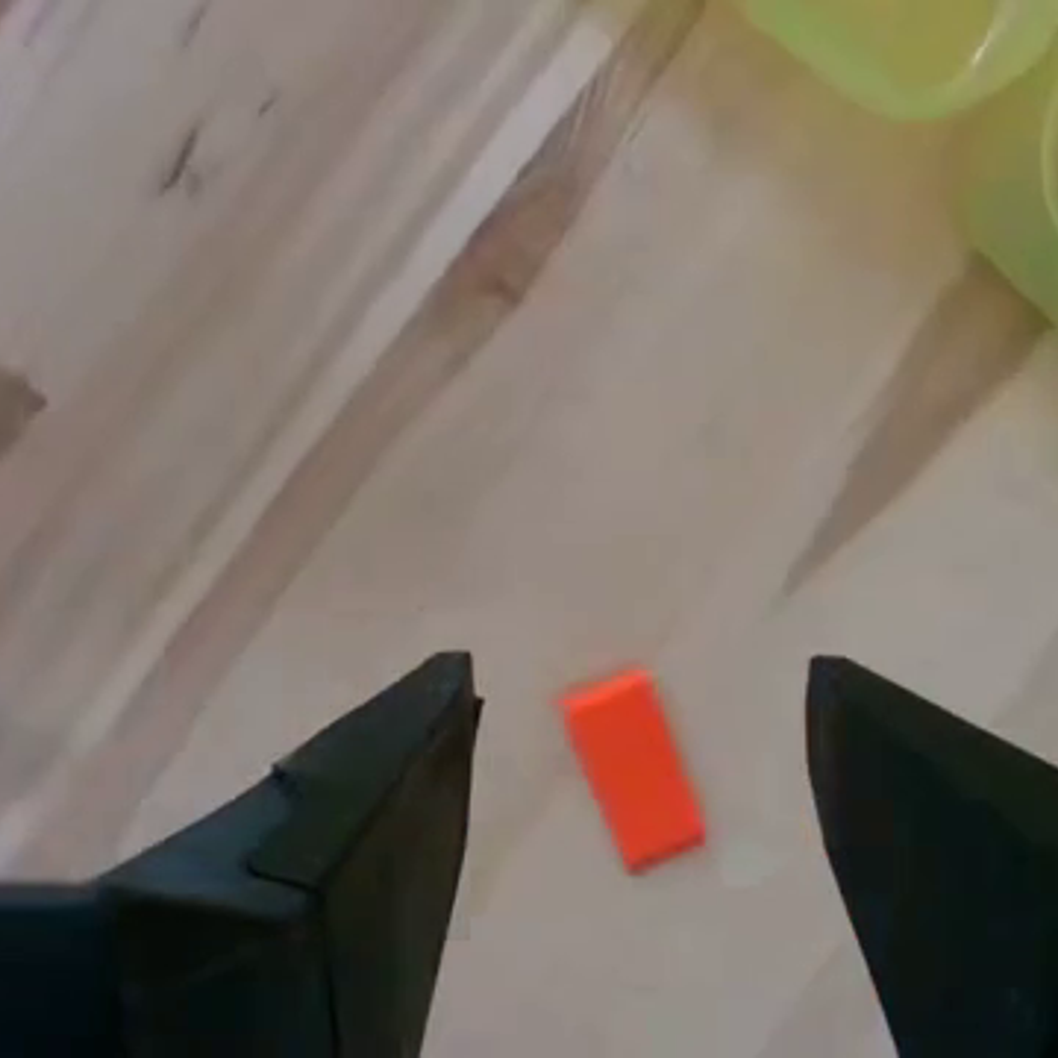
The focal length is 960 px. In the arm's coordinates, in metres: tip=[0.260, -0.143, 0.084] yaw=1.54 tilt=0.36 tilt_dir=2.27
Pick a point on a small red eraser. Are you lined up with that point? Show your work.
Small red eraser: pixel (627, 753)
Spot straight below the gripper: (498, 579)
Offset right in the image ≈ 0.028 m
Offset up in the image ≈ -0.040 m
Image right, in the arm's axes = (cos(yaw), sin(yaw)) = (cos(1.54), sin(1.54)) = (0.031, 1.000)
Image up, in the arm's axes = (-sin(yaw), cos(yaw)) = (-1.000, 0.031)
Move = offset right × image right + offset up × image up = 0.028 × (0.031, 1.000) + (-0.040) × (-1.000, 0.031) = (0.041, 0.027) m
Target = tip + move = (0.260, -0.143) + (0.041, 0.027) = (0.301, -0.116) m
Length of the move = √(0.041² + 0.027²) = 0.049 m
Lined up (within 0.02 m)? 0.049 ≥ 0.02, so no
